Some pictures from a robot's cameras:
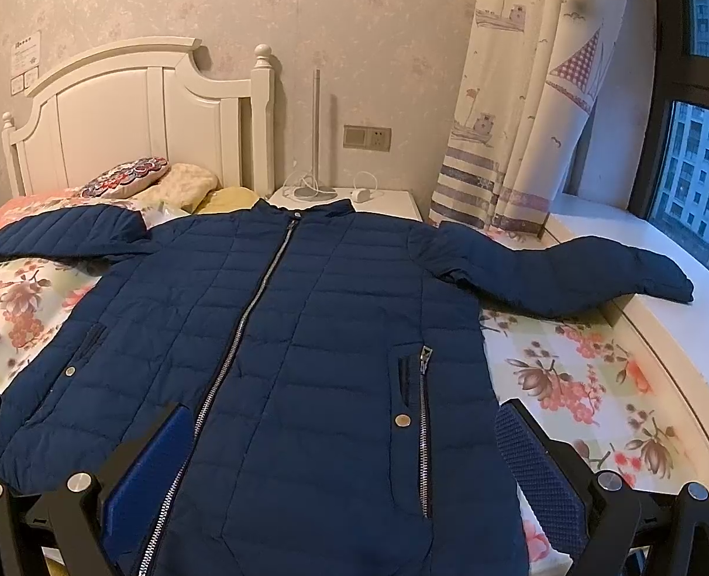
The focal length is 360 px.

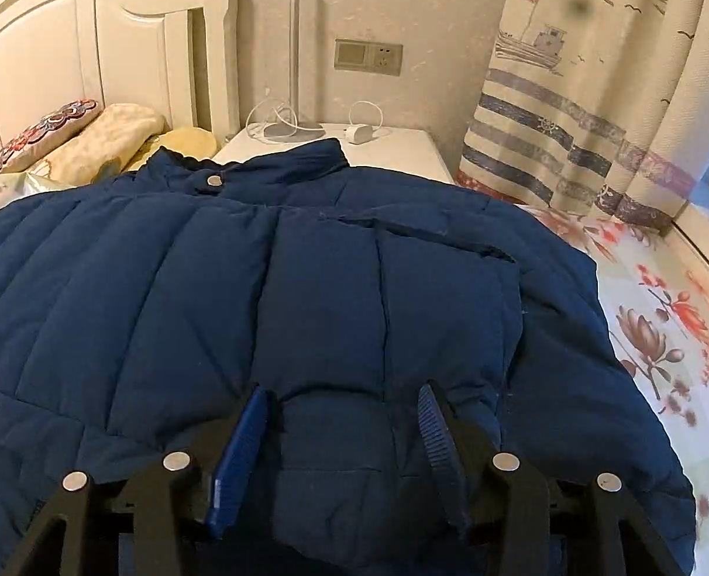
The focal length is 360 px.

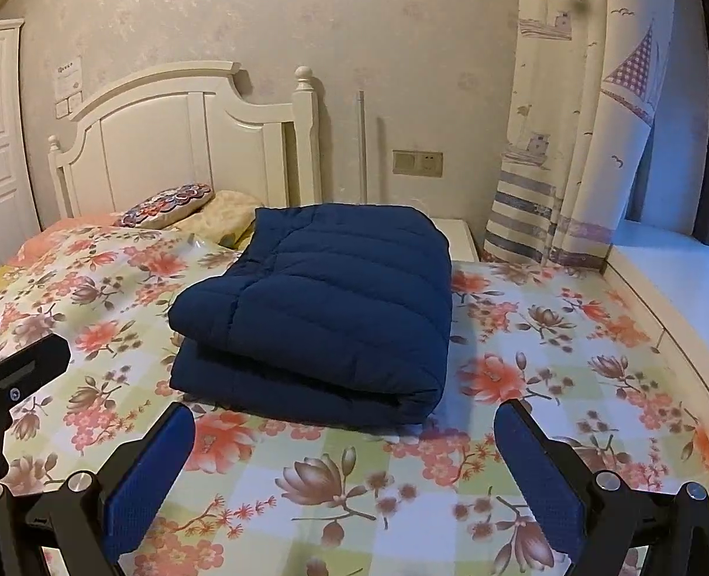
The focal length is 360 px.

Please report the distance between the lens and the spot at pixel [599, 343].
Roughly 379 millimetres
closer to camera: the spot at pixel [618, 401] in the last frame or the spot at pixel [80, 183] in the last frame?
The spot at pixel [618, 401] in the last frame
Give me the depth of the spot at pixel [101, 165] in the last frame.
Roughly 1308 millimetres
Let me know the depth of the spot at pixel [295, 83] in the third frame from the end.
Roughly 1117 millimetres
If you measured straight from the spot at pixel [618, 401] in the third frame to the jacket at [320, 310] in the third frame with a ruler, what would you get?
Roughly 320 millimetres
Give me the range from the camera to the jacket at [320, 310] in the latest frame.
Roughly 282 millimetres
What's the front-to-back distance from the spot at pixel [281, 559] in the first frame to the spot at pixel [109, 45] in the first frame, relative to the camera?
Roughly 750 millimetres
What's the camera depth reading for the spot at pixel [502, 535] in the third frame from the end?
Roughly 177 millimetres
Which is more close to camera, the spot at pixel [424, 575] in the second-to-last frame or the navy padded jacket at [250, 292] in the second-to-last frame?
The spot at pixel [424, 575] in the second-to-last frame
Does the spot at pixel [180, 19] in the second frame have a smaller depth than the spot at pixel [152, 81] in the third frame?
Yes
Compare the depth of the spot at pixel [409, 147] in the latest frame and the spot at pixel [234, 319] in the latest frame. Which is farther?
The spot at pixel [409, 147] in the latest frame
